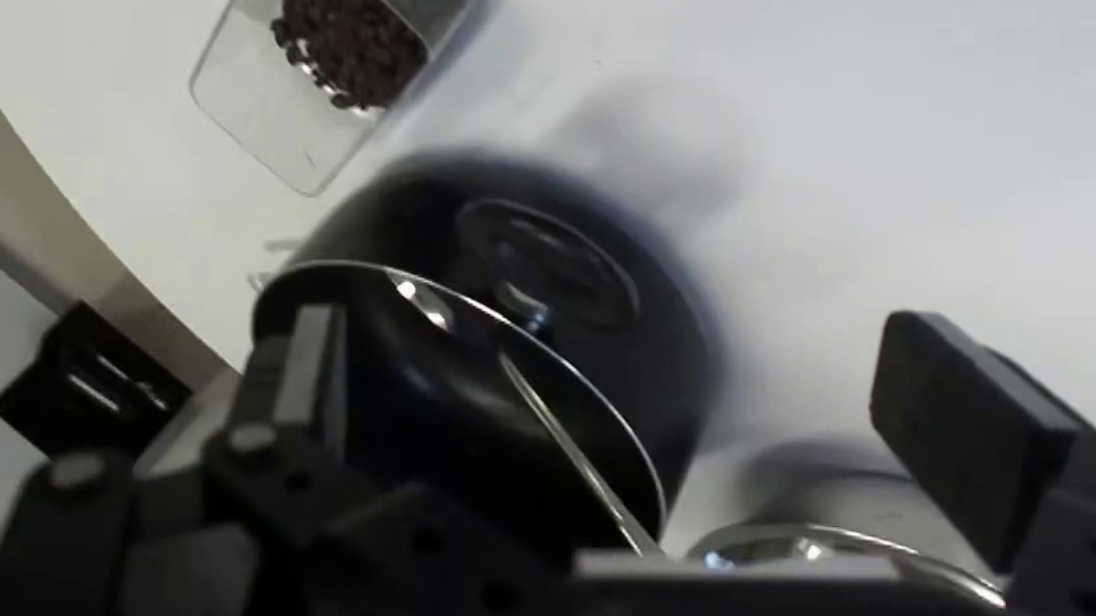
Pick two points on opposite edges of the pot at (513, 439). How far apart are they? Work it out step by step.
Real size ≈ 22.5 cm
Opposite edges: (298, 249), (700, 433)
Size in the image = √((700 − 298)² + (433 − 249)²) = 442 px
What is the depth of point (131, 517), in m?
0.102
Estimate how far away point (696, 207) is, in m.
0.467
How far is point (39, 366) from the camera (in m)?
1.382
